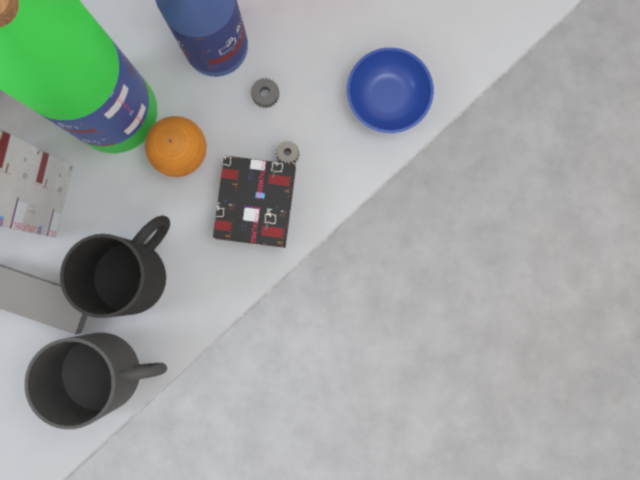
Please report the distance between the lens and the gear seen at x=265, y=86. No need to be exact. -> 0.79m
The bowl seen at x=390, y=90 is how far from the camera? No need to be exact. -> 0.80m
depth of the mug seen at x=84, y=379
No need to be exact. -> 0.78m
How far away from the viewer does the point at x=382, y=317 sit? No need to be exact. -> 1.52m
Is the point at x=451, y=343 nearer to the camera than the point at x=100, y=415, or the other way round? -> the point at x=100, y=415
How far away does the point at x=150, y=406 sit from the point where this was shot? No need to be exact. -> 1.51m
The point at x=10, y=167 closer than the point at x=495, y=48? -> yes
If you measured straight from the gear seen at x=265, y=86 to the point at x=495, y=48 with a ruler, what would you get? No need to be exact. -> 0.24m
